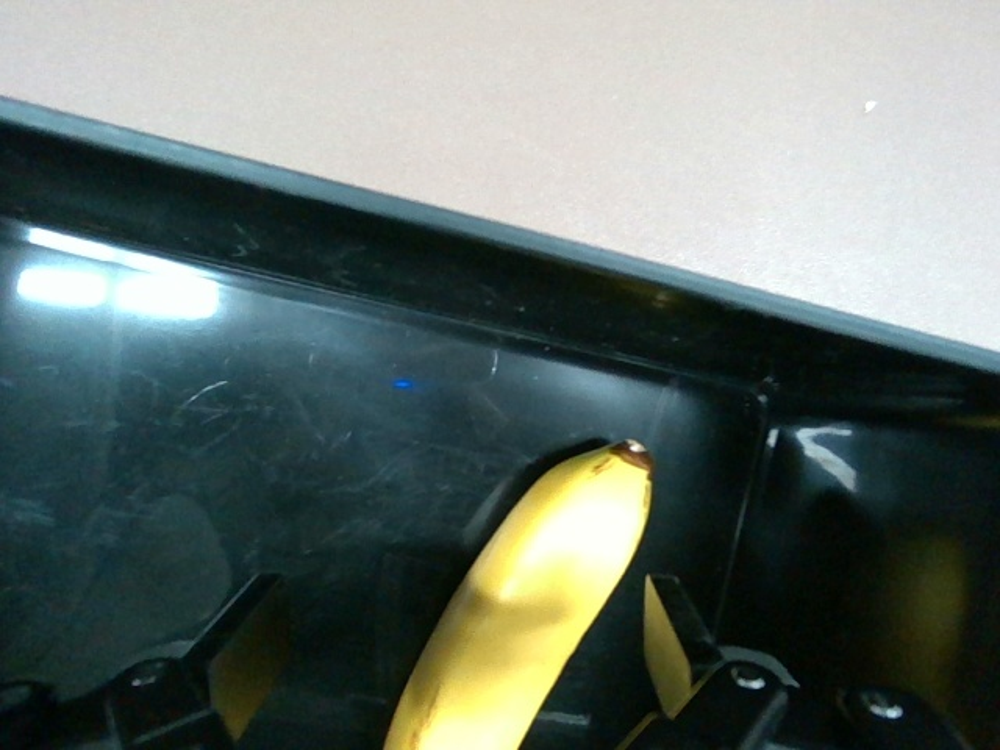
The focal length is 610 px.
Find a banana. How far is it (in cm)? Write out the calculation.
Position in the image: (539, 600)
Endpoints: (469, 570), (582, 639)
Apparent size = √((582 - 469)² + (639 - 570)²) = 132 px
True size ≈ 3.7 cm
Distance from the camera = focal length × true size / apparent size = 610 × 3.7 / 132 = 17.1 cm
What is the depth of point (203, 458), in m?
0.186
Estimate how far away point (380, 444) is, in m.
0.192
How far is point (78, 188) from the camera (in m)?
0.126
